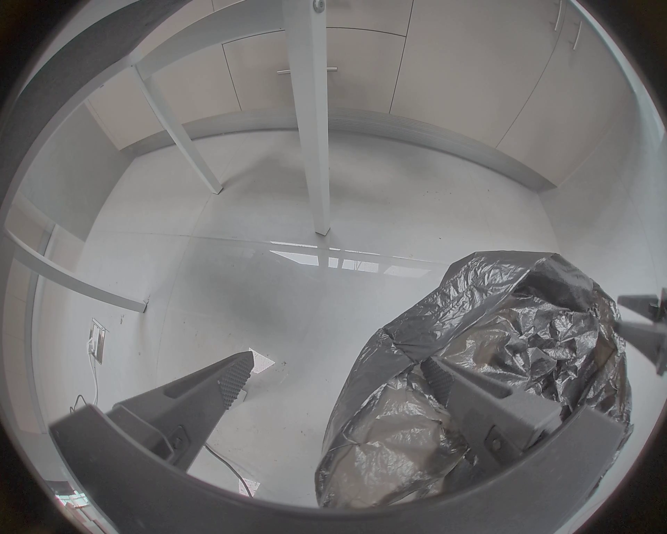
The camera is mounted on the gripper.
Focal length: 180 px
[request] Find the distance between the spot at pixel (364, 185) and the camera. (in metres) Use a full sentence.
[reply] From the viewpoint of this photo, the spot at pixel (364, 185) is 0.444 m away.
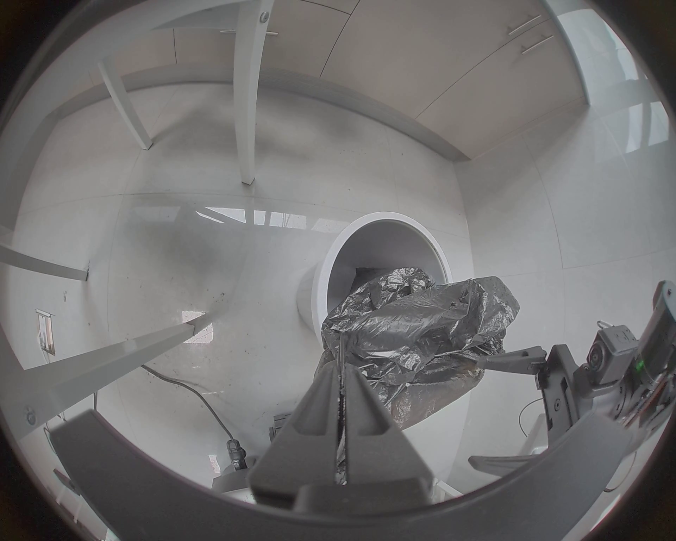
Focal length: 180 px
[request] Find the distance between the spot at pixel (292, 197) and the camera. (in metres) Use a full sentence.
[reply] From the viewpoint of this photo, the spot at pixel (292, 197) is 0.438 m away.
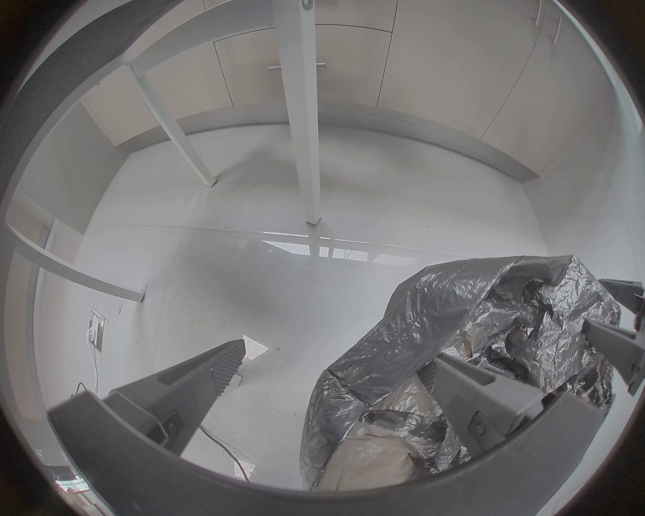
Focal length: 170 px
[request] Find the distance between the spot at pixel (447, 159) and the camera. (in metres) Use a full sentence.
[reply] From the viewpoint of this photo, the spot at pixel (447, 159) is 0.492 m away.
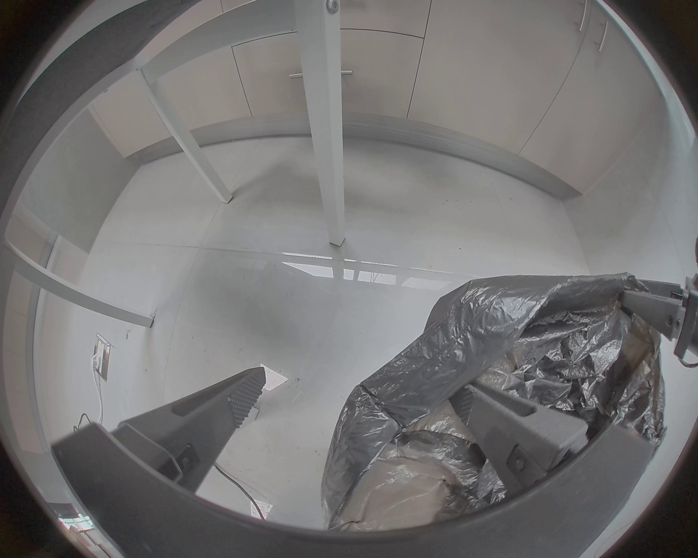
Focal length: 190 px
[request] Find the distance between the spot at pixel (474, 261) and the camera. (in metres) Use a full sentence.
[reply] From the viewpoint of this photo, the spot at pixel (474, 261) is 0.384 m away.
